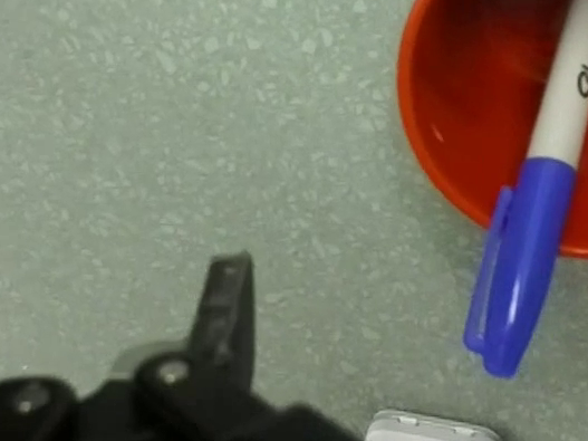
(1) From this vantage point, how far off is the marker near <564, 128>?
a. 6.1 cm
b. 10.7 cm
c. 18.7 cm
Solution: c
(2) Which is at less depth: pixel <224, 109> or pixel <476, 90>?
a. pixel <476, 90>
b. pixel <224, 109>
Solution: a
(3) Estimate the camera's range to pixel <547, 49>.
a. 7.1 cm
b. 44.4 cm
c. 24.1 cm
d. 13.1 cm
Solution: c
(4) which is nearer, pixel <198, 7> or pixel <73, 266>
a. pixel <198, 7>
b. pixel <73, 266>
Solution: a
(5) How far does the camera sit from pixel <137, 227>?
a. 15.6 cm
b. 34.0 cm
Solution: b
